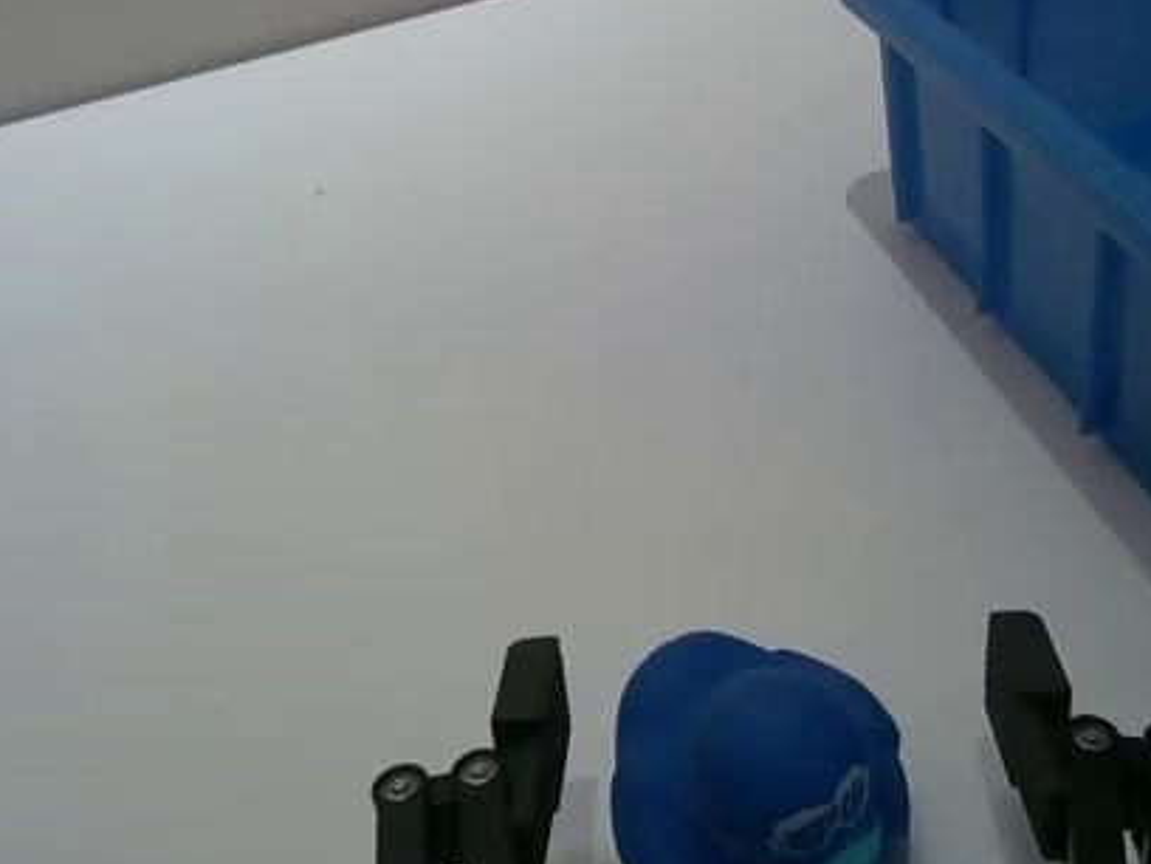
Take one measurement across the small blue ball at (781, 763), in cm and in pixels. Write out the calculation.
Actual size ≈ 4.2 cm
Edges: (612, 781), (899, 751)
Apparent size = sqrt((899 - 612)^2 + (781 - 751)^2) = 289 px
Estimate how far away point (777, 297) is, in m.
0.270
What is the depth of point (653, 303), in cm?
27.3
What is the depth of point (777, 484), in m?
0.224
